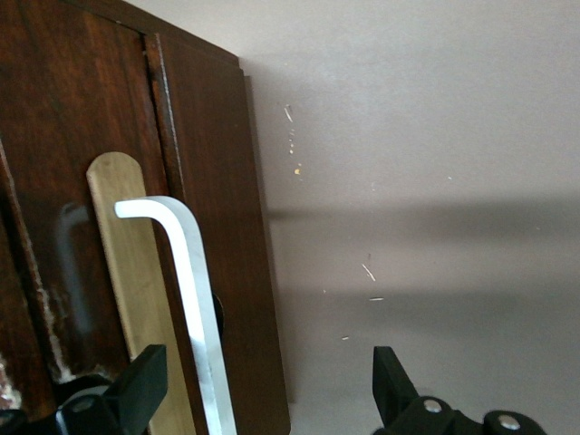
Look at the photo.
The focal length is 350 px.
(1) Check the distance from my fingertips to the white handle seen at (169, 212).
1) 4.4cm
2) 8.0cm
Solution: 2)
